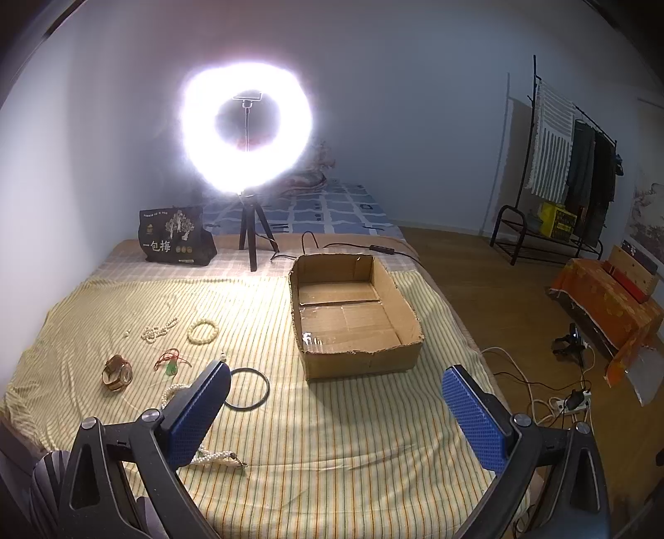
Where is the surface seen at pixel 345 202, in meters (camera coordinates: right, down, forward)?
(0.059, -0.424, 1.218)

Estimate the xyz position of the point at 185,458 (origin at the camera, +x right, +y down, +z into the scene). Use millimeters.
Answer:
(-49, 56, 60)

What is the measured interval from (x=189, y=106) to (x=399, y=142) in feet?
5.229

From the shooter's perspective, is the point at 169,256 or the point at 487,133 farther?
the point at 487,133

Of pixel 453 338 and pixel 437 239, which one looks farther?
pixel 437 239

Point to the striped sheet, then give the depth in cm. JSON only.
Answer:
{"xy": [332, 448], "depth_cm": 25.5}

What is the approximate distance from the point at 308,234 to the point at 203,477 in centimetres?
69.2

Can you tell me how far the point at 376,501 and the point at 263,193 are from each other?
1352mm

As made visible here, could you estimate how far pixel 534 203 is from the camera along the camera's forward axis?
175.1cm

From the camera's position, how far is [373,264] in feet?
1.734

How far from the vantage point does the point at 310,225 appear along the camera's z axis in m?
0.897

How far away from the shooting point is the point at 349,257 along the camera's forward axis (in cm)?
52.6

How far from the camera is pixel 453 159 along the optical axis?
64.93 inches

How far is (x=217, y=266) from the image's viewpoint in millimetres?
586

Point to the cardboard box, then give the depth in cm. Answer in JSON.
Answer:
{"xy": [357, 315], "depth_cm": 45.2}

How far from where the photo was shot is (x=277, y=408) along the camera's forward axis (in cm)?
29.6

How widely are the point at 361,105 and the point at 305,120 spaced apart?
1.358m

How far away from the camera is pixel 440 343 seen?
0.406m

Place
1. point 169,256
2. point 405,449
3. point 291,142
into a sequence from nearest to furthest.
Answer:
point 405,449, point 291,142, point 169,256
